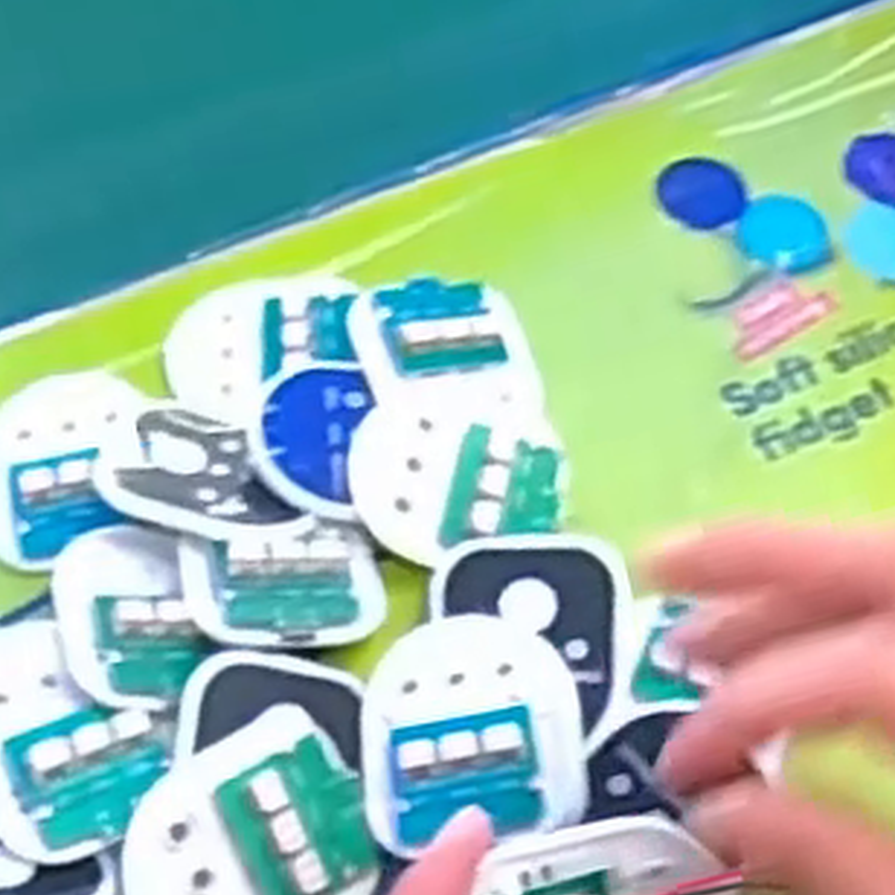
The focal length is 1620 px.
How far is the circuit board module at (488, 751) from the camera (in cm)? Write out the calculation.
Opposite edges: (414, 628), (414, 859)
Physical span ≈ 5.5 cm
Apparent span = 859 - 628 = 231 px
Depth = focal length * physical span / apparent span = 1620 * 5.5 / 231 = 38.6 cm
